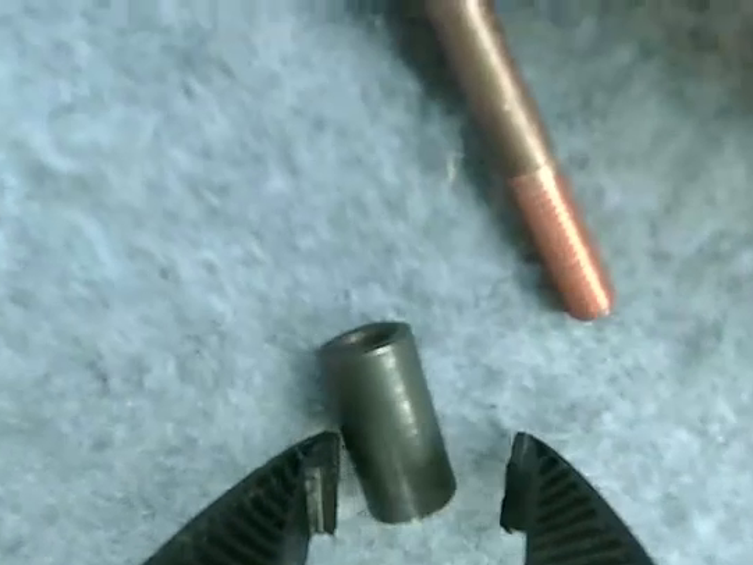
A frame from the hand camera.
the grey counter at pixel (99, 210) to the dark sleeve at pixel (389, 422) dist = 64 mm.
the dark sleeve width (real) = 17 mm.
the grey counter z distance from camera = 114 mm.
camera range to the dark sleeve = 108 mm.
the dark sleeve major axis length = 36 mm.
